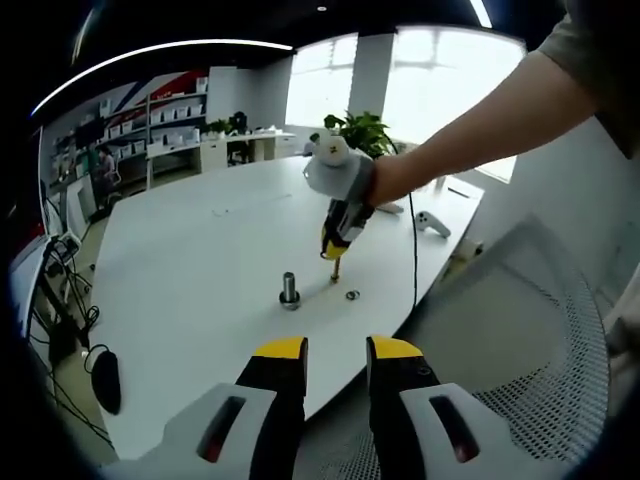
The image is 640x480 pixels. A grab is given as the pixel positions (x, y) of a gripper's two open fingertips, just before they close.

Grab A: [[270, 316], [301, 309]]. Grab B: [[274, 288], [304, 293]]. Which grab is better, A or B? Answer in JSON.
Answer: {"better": "B", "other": "misses"}

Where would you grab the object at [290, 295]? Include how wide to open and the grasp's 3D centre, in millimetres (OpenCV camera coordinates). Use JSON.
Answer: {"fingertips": [[274, 283], [304, 297]], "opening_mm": 59, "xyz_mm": [-76, 75, 331]}

